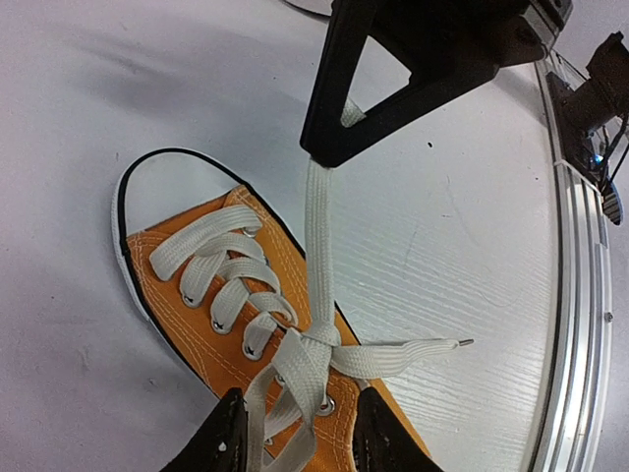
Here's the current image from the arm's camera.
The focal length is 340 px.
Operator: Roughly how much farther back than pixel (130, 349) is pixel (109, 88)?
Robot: 2.1 inches.
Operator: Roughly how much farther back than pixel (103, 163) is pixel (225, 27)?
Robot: 2.9 inches.
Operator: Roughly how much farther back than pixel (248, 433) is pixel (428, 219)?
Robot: 6.6 inches.
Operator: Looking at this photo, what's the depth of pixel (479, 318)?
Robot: 8.5 inches.
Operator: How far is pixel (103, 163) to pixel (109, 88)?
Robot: 2.8 inches.
